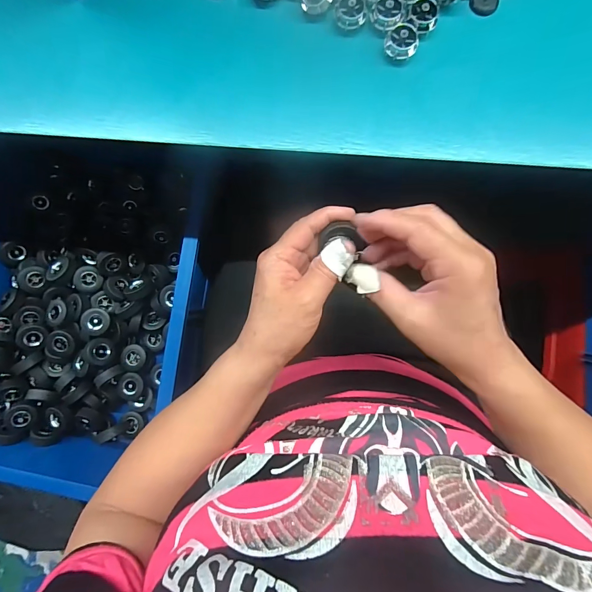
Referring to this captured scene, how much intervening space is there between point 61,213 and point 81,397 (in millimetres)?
266

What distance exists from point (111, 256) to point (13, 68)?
23.2 centimetres

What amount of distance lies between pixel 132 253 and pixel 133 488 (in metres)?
0.304

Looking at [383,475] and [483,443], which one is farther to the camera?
[483,443]

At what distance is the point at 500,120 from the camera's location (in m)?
0.267

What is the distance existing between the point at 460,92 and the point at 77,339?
51.7 centimetres

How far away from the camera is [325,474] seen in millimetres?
224

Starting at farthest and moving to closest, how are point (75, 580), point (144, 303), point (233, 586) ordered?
point (144, 303)
point (75, 580)
point (233, 586)

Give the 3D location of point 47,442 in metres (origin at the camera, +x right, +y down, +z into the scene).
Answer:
(-0.341, 0.198, 0.482)

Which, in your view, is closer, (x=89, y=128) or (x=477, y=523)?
(x=477, y=523)

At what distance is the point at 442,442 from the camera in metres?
0.259

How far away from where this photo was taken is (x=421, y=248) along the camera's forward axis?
22.9 centimetres

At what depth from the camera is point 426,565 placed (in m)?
0.183

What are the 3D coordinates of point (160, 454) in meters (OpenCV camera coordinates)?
(-0.112, 0.129, 0.294)

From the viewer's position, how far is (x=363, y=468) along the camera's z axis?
22.5cm

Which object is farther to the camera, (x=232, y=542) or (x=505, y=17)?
(x=505, y=17)

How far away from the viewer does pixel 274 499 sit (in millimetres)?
214

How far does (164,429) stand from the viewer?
0.987 ft

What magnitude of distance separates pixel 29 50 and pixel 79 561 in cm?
39.5

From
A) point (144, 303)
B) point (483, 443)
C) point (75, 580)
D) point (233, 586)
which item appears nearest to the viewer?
point (233, 586)

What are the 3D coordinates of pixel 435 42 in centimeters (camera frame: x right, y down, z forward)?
(11.1, -20.3, 27.4)

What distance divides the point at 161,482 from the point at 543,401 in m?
0.287

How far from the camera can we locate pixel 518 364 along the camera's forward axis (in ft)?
0.833
